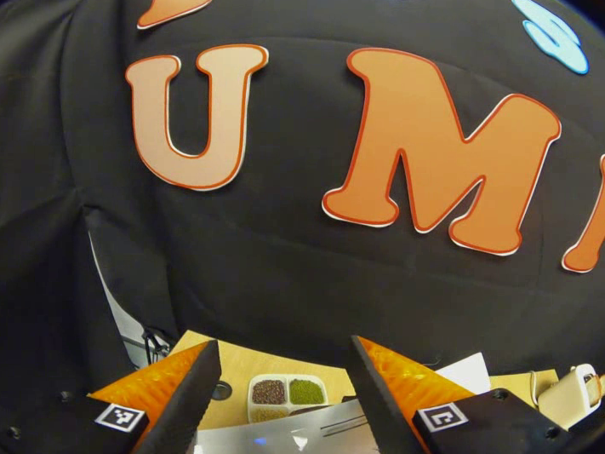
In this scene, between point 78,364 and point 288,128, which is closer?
point 288,128

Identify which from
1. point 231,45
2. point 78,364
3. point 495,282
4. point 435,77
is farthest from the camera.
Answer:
point 78,364

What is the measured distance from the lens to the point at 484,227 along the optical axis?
0.354m

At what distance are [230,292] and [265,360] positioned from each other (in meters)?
0.186

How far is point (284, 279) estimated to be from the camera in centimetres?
48.4

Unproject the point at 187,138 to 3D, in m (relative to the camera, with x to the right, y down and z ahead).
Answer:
(-0.188, -0.170, 0.402)

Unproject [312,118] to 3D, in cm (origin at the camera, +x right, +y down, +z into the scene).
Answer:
(1.6, -16.6, 34.2)

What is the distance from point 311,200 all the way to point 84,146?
0.534 meters

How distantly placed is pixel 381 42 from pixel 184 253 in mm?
576

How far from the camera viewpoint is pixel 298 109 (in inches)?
13.37

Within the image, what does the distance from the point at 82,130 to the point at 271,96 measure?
458 millimetres

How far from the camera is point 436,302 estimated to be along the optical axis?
1.425ft

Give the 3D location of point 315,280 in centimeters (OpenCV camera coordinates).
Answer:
(2.3, 10.6, 46.6)

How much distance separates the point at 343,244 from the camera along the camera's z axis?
0.422 m

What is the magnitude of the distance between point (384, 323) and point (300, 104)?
45.0cm

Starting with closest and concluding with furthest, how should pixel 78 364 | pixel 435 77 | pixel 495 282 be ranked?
1. pixel 435 77
2. pixel 495 282
3. pixel 78 364

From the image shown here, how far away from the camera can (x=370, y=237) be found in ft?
1.333

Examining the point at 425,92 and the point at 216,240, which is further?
the point at 216,240

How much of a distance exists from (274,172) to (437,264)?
1.008 ft

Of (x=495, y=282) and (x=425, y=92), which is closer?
(x=425, y=92)

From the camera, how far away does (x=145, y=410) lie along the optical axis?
6.4 centimetres

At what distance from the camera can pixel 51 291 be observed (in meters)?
0.435

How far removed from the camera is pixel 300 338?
55.0cm
